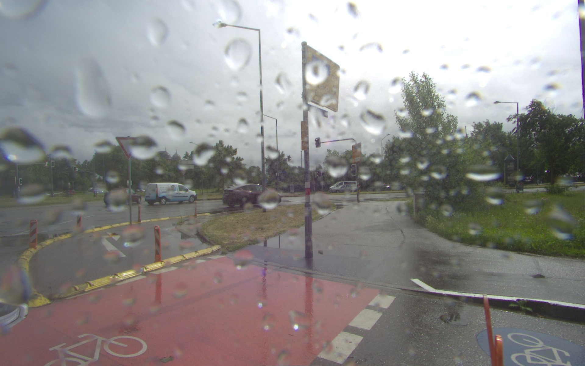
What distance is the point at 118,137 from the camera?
10.2 m

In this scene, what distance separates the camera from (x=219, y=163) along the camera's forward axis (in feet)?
187

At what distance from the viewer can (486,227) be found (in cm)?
785

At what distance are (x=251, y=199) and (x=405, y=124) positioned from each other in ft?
39.9

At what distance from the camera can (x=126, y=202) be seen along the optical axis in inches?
992

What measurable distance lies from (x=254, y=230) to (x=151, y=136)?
4806mm

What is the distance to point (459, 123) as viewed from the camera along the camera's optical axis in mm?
12429

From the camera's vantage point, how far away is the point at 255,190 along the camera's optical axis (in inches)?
859

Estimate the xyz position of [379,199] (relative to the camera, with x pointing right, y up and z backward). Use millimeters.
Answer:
(7992, -986, -27477)

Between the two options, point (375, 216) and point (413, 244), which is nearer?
point (413, 244)

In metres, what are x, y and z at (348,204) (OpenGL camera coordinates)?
(4.28, -1.20, -23.16)

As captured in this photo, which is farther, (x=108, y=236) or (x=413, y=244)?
(x=108, y=236)

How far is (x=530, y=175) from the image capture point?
250 ft

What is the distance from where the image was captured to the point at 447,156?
40.7 feet

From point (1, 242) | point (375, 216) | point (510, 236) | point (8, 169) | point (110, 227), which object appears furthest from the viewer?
point (8, 169)

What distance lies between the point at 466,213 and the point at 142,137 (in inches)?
485

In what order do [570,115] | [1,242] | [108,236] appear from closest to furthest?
[1,242]
[108,236]
[570,115]

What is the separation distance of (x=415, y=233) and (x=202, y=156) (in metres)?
63.2

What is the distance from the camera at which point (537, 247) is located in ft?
20.0

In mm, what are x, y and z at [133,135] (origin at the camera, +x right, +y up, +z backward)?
(-5641, 1805, -10585)

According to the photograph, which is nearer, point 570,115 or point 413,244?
point 413,244

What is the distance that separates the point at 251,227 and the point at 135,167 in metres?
78.6

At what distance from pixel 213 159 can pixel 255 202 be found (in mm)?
38176
